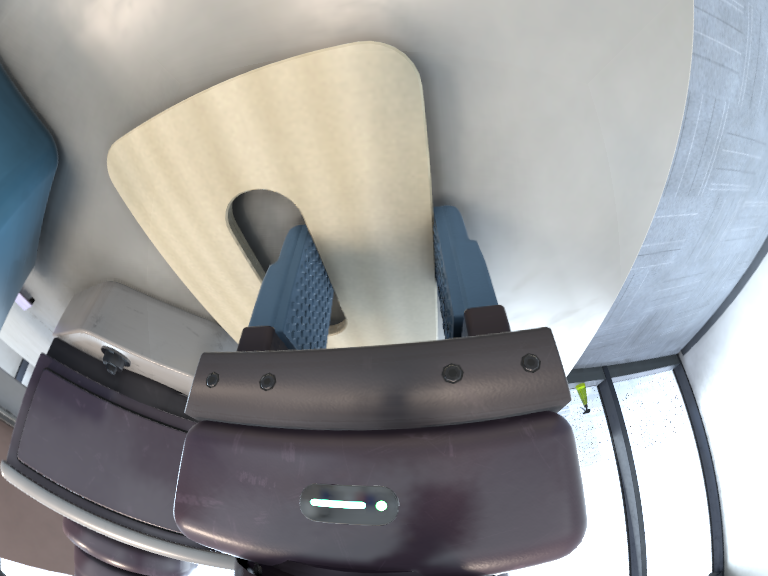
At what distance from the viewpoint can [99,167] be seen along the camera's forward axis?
0.094 m

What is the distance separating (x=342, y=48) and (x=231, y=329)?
162mm

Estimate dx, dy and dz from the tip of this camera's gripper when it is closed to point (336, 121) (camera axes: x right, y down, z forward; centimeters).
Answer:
(-1.2, -3.3, -4.9)

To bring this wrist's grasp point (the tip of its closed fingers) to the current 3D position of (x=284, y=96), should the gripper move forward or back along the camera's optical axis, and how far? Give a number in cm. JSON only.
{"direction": "back", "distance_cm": 5.7}

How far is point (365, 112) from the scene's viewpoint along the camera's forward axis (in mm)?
79

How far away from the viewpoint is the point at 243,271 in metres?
0.131

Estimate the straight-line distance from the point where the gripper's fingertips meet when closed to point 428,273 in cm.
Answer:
2.5

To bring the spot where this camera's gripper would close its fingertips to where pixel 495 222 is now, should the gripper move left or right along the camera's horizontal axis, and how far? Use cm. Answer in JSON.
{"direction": "right", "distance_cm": 5.4}

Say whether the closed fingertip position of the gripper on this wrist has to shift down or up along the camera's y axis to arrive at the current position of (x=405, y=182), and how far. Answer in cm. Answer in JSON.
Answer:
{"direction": "up", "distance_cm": 1.9}

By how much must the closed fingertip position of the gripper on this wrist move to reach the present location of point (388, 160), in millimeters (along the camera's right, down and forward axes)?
(4, -24, -39)

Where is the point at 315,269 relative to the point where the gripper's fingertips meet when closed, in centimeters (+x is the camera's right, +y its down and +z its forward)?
(-2.5, 1.0, -1.2)

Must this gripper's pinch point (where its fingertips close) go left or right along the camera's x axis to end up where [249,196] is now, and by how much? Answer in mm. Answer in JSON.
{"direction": "left", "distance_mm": 56}

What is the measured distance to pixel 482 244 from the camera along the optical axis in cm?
14.0

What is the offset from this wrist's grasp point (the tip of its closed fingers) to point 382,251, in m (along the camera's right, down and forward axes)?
(0.002, 0.002, -0.008)

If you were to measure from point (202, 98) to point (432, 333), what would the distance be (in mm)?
157

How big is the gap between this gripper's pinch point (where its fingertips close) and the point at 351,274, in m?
0.016

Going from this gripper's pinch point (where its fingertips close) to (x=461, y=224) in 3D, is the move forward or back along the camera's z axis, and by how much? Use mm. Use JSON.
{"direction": "back", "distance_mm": 27}

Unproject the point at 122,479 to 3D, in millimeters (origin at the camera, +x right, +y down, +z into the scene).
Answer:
(-175, 128, 117)

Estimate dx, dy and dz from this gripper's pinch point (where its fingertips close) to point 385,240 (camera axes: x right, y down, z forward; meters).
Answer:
(0.003, -0.002, -0.012)

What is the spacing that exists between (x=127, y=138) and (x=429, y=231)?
0.412 ft
